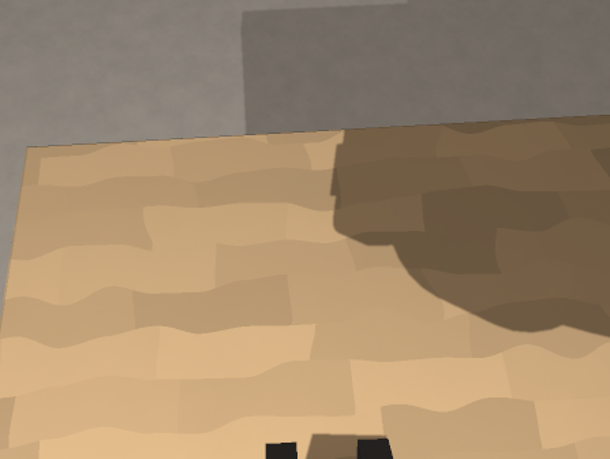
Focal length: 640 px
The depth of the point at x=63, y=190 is fourteen inches.
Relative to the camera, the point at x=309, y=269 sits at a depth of thirteen inches.
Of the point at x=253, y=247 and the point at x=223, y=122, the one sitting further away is the point at x=223, y=122.
